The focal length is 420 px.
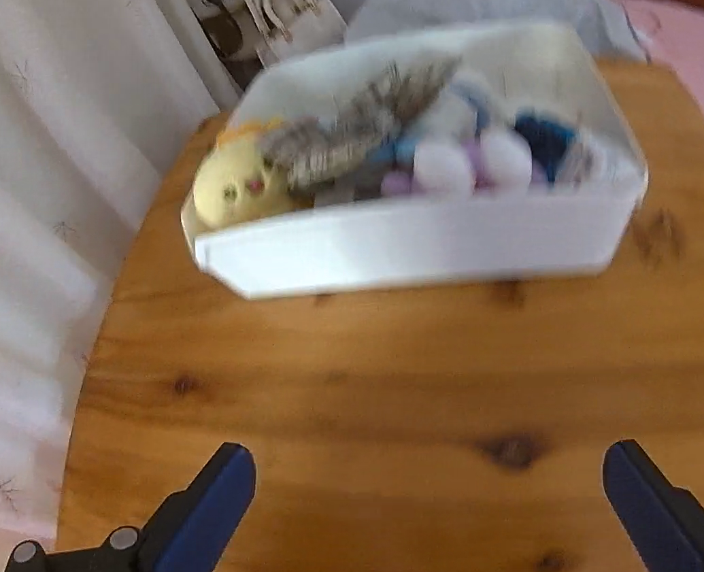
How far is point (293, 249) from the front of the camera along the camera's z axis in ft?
0.879

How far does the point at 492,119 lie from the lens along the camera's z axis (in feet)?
1.052

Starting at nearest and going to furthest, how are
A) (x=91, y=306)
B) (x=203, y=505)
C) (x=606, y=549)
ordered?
(x=203, y=505), (x=606, y=549), (x=91, y=306)

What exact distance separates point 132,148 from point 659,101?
2.154 ft

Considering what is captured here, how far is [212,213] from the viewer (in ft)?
0.931

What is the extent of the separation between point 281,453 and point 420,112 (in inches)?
10.11

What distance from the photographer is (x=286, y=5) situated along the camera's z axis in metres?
0.683

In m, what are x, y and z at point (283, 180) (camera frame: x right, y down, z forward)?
(-0.050, -0.075, 0.291)

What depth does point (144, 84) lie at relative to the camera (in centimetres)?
50.3

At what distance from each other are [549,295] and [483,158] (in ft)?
0.383

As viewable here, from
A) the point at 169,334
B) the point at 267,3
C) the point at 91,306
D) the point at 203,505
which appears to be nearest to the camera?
the point at 203,505

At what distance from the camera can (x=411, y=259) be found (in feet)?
0.860

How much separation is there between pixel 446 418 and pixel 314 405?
0.090 m

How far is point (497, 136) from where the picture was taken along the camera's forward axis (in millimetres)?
187

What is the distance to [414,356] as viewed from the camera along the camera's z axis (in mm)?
267

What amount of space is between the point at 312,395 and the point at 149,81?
0.519 meters

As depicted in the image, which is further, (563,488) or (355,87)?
(355,87)

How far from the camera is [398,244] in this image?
0.816 feet

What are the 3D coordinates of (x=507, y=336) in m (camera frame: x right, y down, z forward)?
(0.098, 0.032, 0.251)

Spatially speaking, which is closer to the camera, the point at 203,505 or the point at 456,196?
the point at 203,505

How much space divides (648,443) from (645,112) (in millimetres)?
327

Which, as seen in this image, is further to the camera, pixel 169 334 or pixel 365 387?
pixel 169 334

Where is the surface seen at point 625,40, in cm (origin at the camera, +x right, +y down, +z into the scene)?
(43.1, -43.4, 50.2)
